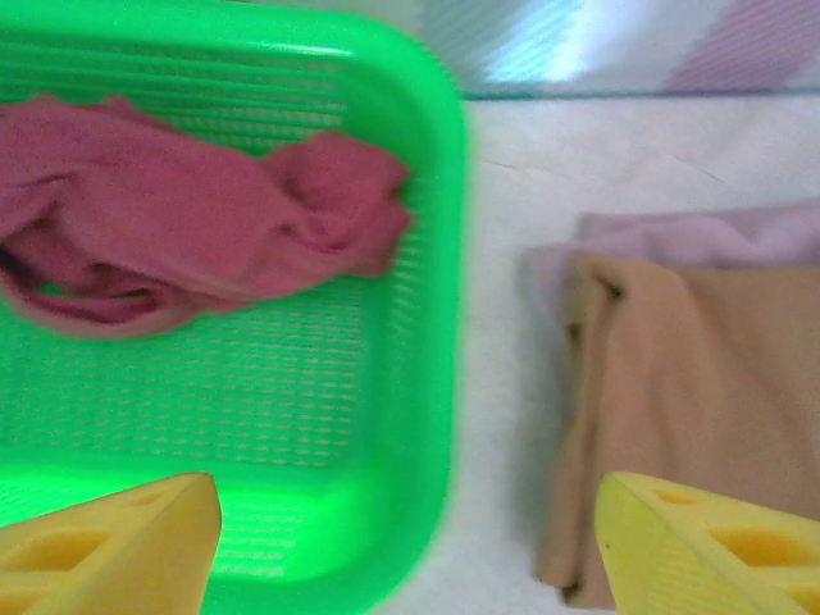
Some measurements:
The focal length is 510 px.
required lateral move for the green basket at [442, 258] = right
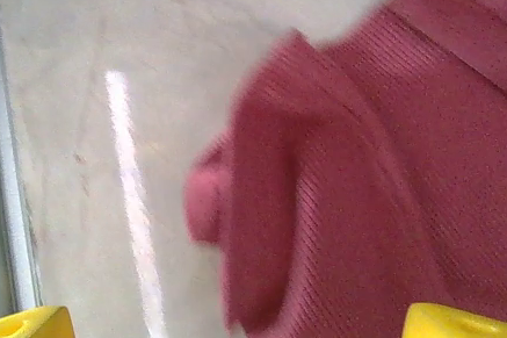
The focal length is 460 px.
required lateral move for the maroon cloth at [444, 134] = right
